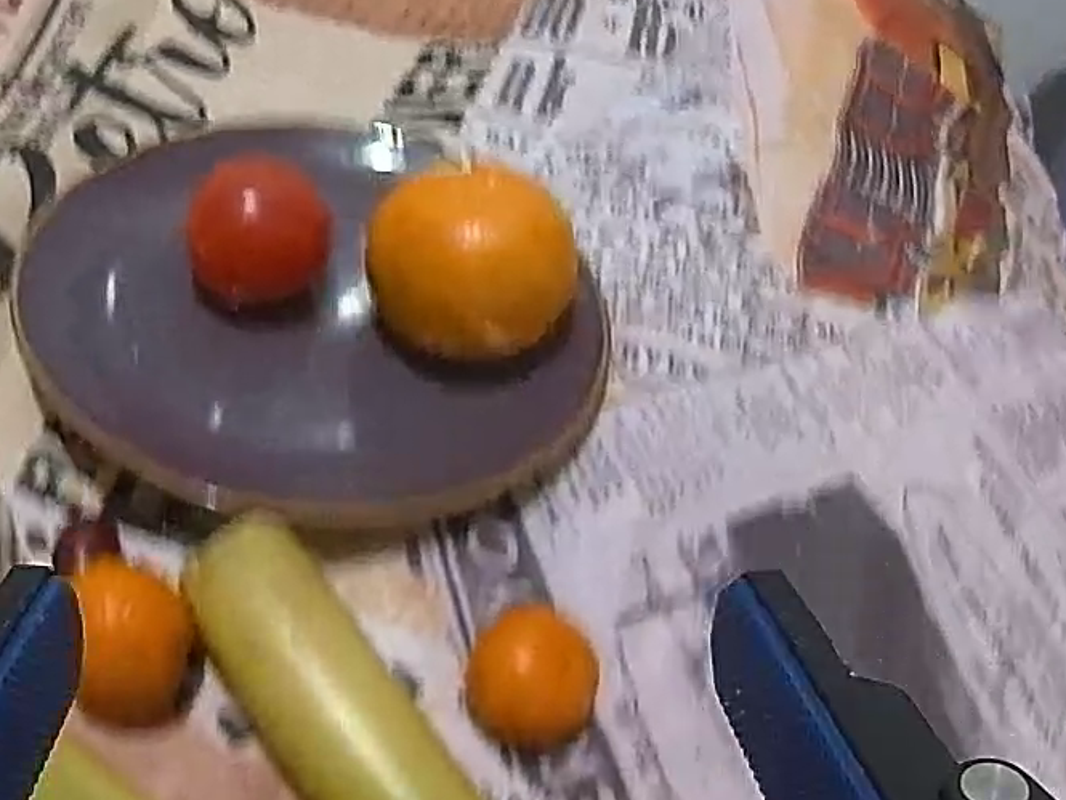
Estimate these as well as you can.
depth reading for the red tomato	30.7 centimeters
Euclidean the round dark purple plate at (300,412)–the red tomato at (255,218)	6.2 centimeters
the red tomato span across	4.6 centimeters
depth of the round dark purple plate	29.9 centimeters
